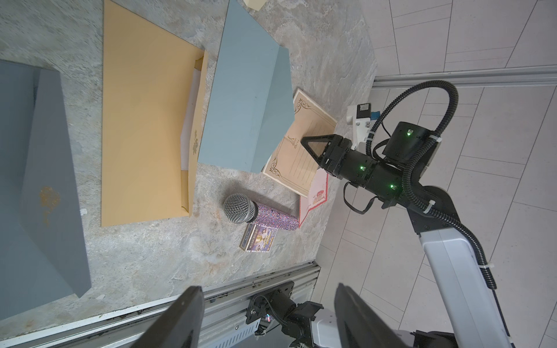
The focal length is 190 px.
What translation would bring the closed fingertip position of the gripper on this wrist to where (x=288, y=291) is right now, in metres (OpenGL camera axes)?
(0.058, -0.268, -0.515)

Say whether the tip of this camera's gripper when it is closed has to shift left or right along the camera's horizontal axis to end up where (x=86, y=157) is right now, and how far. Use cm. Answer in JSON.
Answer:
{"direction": "left", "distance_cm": 19.0}

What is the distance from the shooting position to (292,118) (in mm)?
362

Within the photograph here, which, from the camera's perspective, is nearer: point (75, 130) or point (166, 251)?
point (75, 130)

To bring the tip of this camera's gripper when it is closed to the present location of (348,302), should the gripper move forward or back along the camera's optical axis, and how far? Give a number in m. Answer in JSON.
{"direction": "back", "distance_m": 0.017}

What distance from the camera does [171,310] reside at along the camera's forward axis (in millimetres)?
76

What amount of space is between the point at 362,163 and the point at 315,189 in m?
0.218

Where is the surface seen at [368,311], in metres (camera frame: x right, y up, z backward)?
(0.037, -0.045, -0.072)

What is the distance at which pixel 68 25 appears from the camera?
0.557 ft

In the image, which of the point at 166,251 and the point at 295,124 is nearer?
the point at 166,251

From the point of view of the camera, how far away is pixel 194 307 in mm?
83

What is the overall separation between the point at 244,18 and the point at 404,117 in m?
0.648

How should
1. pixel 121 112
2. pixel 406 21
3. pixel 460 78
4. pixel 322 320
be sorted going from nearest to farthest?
pixel 121 112 < pixel 322 320 < pixel 406 21 < pixel 460 78

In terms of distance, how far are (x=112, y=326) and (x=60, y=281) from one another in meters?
0.116

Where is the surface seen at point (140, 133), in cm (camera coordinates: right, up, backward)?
(-15.3, 5.5, -22.8)

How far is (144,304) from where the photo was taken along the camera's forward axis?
0.295 metres

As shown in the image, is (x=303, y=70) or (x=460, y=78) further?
(x=460, y=78)

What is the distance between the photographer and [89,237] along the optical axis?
8.69 inches

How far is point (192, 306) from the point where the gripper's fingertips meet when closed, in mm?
36

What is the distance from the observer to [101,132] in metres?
0.204

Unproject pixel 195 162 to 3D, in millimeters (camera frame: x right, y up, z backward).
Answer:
(-108, 27, -280)

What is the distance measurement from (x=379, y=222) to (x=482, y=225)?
0.252m

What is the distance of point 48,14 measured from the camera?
16.1cm

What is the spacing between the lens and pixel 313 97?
46.4cm

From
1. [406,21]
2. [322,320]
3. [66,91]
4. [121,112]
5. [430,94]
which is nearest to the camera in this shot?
[66,91]

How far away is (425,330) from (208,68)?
2.775 feet

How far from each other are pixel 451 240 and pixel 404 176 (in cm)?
11.0
